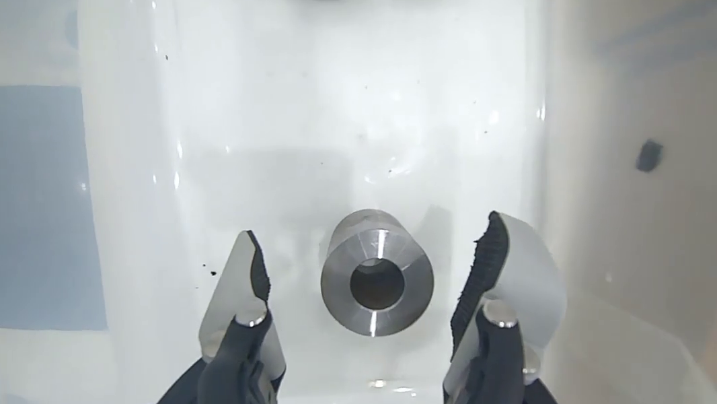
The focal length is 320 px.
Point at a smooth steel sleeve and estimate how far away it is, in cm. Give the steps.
Location: (375, 287)
Opposite edges: (332, 316), (411, 237)
Apparent span = √((411 - 332)² + (316 - 237)²) = 112 px
Physical span ≈ 3.8 cm
Distance from the camera = focal length × physical span / apparent span = 320 × 3.8 / 112 = 10.9 cm
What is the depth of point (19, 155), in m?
0.142
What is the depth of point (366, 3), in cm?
13.2
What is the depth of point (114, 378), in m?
0.169
